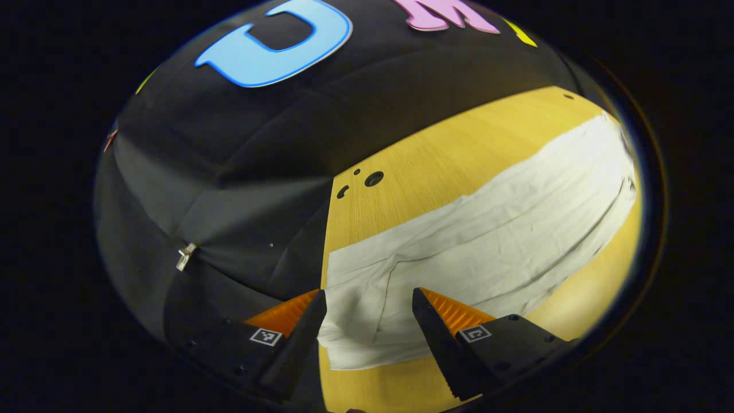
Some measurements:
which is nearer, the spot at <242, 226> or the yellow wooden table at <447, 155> yellow wooden table at <447, 155>
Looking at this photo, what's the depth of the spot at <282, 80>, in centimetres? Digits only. 28.0
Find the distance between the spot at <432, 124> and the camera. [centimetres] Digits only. 47.5
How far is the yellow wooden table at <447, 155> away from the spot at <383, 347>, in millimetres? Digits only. 416
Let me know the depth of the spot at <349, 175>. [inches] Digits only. 22.7
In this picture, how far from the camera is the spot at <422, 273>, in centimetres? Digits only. 21.3
